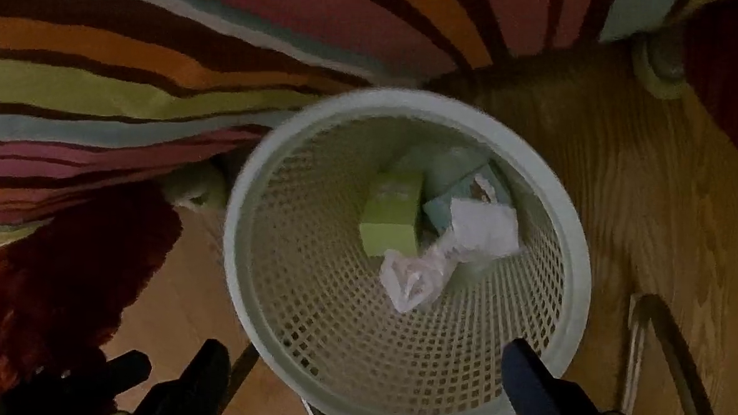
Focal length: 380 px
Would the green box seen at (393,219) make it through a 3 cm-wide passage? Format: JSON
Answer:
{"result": false}
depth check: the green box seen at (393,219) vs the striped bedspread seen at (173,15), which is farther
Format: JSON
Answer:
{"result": "green box"}
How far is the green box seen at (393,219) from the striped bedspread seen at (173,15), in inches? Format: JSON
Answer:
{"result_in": 11.7}
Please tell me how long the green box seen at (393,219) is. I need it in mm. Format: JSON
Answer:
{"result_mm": 91}
